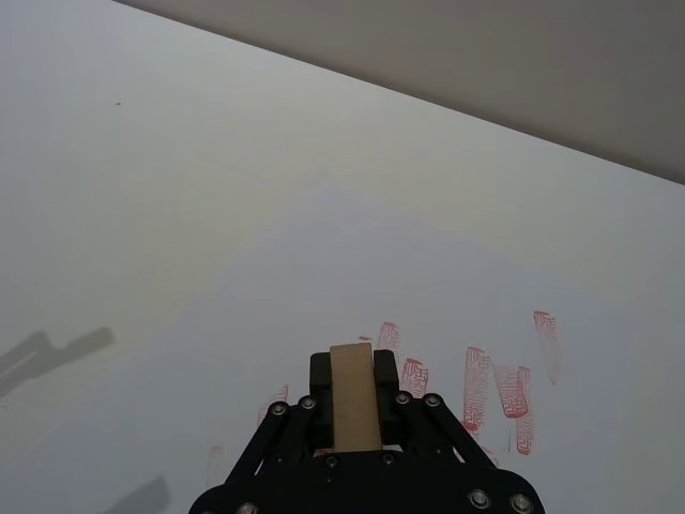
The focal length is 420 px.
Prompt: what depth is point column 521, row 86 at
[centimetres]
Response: The camera is 30.9 centimetres from point column 521, row 86.

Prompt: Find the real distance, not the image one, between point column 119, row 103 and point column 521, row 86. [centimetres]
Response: They're about 30.4 centimetres apart.

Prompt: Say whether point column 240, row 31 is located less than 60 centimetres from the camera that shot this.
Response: Yes

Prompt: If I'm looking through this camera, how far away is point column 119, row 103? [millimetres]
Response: 320 millimetres or so.

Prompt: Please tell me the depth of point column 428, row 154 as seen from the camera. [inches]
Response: Approximately 11.5 inches.

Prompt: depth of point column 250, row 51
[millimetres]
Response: The camera is 371 millimetres from point column 250, row 51.

